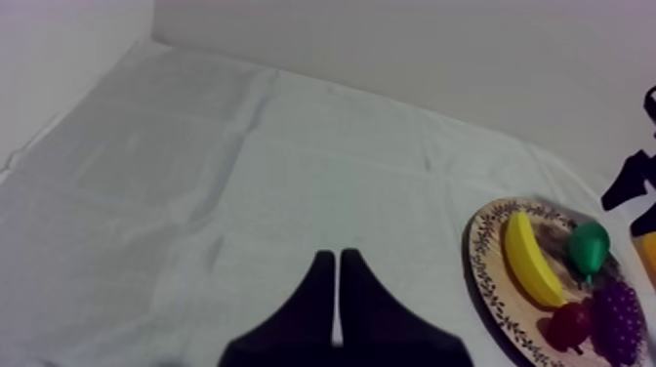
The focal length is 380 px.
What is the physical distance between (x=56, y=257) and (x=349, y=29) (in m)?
0.553

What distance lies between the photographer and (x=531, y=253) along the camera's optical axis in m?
0.391

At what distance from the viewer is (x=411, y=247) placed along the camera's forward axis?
1.347ft

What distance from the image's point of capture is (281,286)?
1.072 feet

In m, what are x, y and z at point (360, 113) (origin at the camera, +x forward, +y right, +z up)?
(0.599, 0.053, 0.117)

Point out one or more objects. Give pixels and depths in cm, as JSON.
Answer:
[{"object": "banana", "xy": [530, 263], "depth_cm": 38.4}, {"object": "small red fruit", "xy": [569, 323], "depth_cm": 31.9}, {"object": "round wooden board", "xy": [482, 256], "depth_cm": 40.9}, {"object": "green pear", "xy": [588, 247], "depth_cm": 42.8}]

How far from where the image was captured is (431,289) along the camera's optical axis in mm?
370

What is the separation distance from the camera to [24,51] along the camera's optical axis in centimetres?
31.0

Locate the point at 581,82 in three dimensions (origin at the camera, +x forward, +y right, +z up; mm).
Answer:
(630, 523, 215)

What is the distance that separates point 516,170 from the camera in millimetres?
616

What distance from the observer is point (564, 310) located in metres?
0.332

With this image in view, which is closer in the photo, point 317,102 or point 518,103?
point 317,102

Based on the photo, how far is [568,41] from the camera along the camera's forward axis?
1.912 feet

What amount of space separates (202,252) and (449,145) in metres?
0.438

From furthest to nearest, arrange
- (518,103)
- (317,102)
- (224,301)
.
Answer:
(518,103), (317,102), (224,301)

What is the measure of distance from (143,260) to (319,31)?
47.8 cm

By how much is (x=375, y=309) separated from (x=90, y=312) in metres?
0.273

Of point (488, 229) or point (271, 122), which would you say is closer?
point (488, 229)
